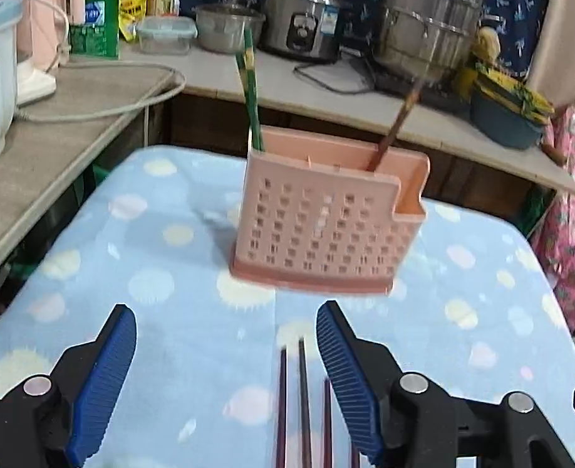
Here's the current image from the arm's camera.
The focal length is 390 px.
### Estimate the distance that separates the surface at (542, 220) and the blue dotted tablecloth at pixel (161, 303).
106.7 centimetres.

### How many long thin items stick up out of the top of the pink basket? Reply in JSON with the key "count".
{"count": 2}

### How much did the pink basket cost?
The photo can't tell us what the basket cost.

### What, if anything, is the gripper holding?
Nothing, its jaws are open

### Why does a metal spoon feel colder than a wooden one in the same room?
Metal conducts heat away from your hand faster than wood does.

